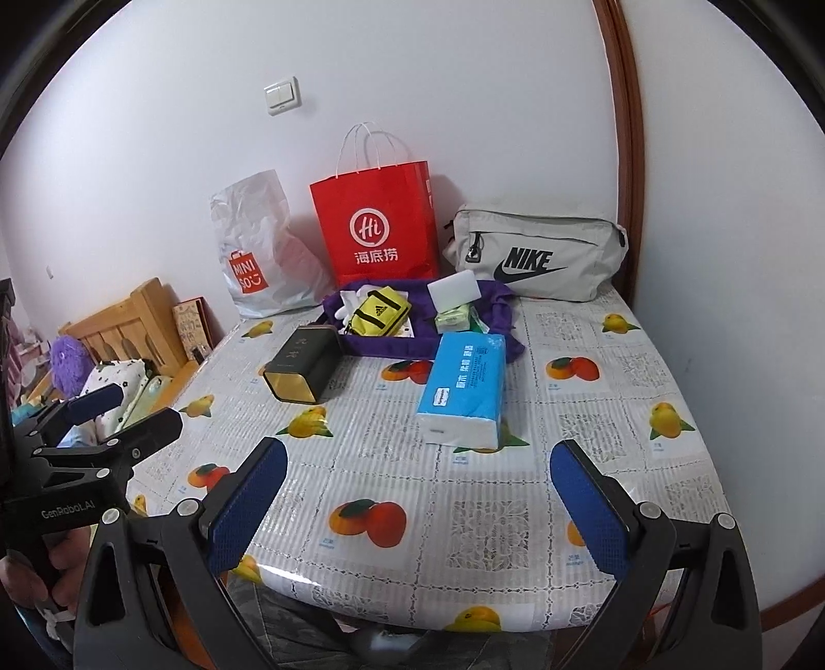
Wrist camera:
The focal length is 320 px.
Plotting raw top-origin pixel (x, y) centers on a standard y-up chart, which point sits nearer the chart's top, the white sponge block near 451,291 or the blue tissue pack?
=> the blue tissue pack
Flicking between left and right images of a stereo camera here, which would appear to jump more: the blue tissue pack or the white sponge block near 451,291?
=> the blue tissue pack
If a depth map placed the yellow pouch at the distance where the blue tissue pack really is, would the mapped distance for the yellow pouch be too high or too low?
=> too low
